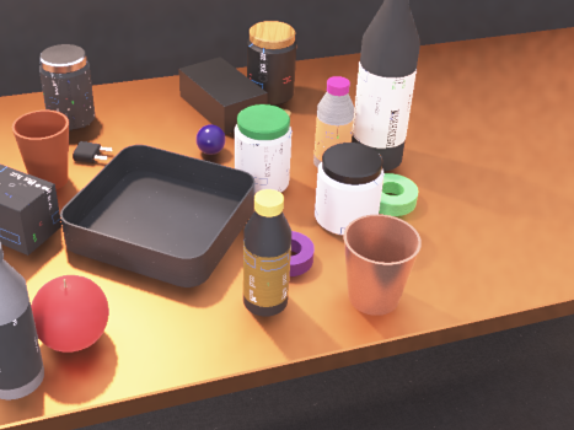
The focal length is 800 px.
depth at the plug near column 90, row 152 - 1110 millimeters
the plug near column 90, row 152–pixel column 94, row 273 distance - 232 millimeters
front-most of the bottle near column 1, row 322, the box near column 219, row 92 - The bottle
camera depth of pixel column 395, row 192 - 1090 millimeters
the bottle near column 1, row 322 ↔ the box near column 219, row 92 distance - 556 millimeters
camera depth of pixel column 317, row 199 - 1013 millimeters
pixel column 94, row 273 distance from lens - 945 millimeters
